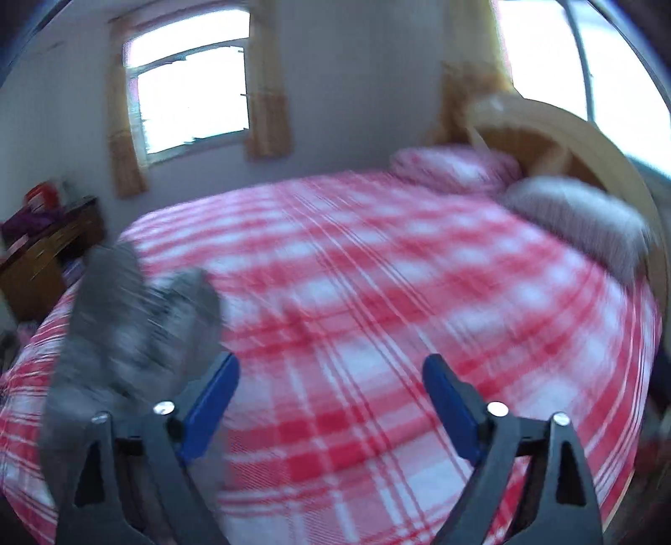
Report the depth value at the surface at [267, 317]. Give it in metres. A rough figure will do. 0.37 m
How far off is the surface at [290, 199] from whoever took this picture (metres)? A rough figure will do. 0.97 m
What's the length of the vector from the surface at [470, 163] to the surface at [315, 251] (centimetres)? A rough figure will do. 88 cm
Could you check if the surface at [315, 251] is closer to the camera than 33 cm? no
